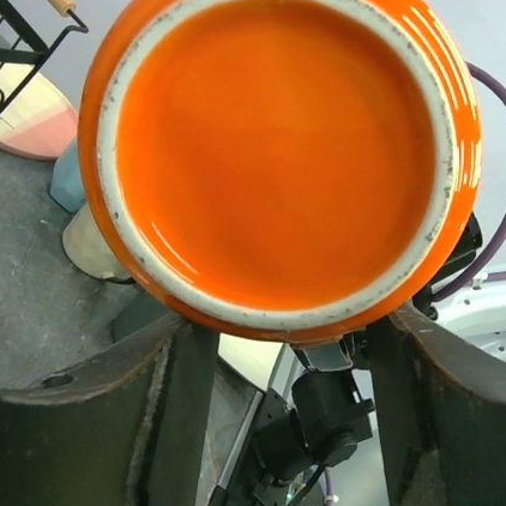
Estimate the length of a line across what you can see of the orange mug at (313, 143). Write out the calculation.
True size ~ 8.1 cm
Edge pixels: (79, 143), (480, 143)
Size in the image = 480 - 79 = 401 px
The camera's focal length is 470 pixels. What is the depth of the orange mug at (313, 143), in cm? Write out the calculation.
Distance = focal length * true size / size in the image = 470 * 8.1 / 401 = 9.5 cm
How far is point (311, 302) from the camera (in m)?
0.102
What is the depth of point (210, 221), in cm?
10.0
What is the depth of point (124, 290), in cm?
54.5
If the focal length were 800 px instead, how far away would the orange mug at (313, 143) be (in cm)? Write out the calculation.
Distance = focal length * true size / size in the image = 800 * 8.1 / 401 = 16.2 cm
